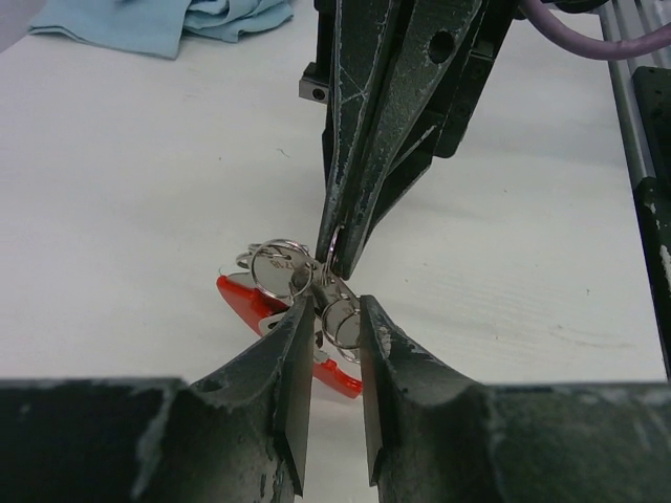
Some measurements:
Depth estimate for point (475, 356), please. Answer: 26.3 cm
Give me the direct distance from point (321, 119) to the red strap at (243, 302). Answer: 27.1 cm
distance camera point (90, 156) Answer: 37.7 cm
Of the two, point (46, 315) and the red strap at (243, 302), which is closest to the camera? Answer: the red strap at (243, 302)
Is it more than 64 cm from the camera to point (321, 119)? Yes or no? Answer: no
